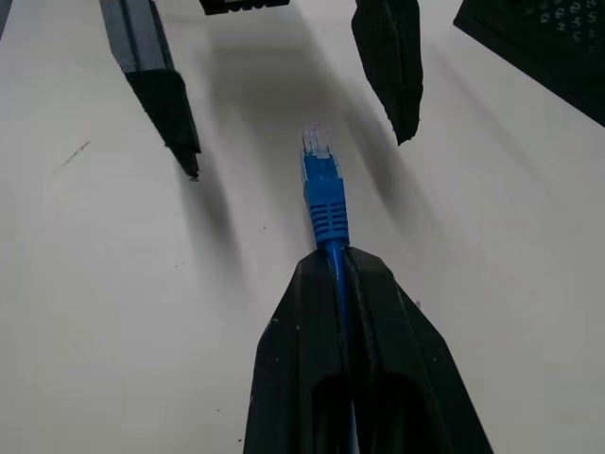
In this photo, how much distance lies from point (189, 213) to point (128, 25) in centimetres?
6.9

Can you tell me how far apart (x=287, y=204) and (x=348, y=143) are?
0.047 meters

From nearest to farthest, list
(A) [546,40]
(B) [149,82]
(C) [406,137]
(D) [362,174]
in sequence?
(B) [149,82]
(C) [406,137]
(D) [362,174]
(A) [546,40]

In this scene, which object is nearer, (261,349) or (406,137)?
(261,349)

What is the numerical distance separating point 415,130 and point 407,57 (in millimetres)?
24

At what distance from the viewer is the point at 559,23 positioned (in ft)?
0.665

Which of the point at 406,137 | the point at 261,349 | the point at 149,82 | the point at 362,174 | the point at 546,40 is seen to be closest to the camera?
the point at 261,349

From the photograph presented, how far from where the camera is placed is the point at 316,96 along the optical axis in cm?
19.4

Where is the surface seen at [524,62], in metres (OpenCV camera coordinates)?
(0.138, -0.100, 0.225)

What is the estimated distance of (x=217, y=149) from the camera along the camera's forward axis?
0.167 m

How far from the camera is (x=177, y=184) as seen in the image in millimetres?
156

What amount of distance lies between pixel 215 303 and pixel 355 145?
99mm

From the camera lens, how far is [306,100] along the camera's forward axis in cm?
19.1

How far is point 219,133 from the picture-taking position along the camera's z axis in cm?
17.3

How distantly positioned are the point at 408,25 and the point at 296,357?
111 millimetres

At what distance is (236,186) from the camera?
0.518ft

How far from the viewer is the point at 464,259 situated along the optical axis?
0.492 feet

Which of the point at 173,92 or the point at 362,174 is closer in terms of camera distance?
the point at 173,92

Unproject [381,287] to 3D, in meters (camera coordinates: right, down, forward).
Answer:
(0.016, 0.012, 0.074)

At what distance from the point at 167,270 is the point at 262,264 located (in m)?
0.034

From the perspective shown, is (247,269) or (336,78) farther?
(336,78)

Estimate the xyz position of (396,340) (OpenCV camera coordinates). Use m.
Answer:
(0.017, 0.019, 0.063)

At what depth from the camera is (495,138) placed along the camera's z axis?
0.642ft
